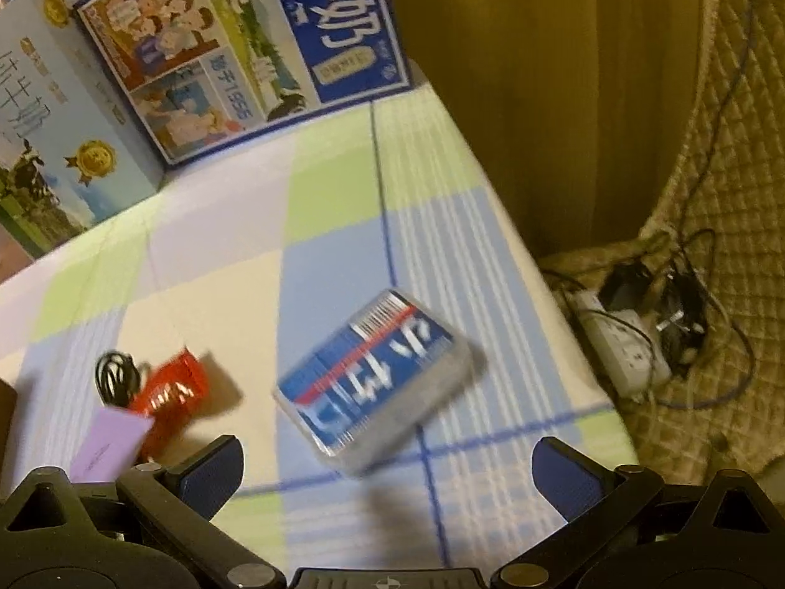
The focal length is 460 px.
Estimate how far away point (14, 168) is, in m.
0.353
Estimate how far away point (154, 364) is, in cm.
29.7
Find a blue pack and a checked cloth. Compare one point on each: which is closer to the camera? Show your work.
Blue pack: at (380, 378), depth ~ 21.1 cm
Checked cloth: at (239, 248), depth ~ 34.3 cm
Comparison: 21.1 < 34.3
Answer: blue pack
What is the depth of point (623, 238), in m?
0.806
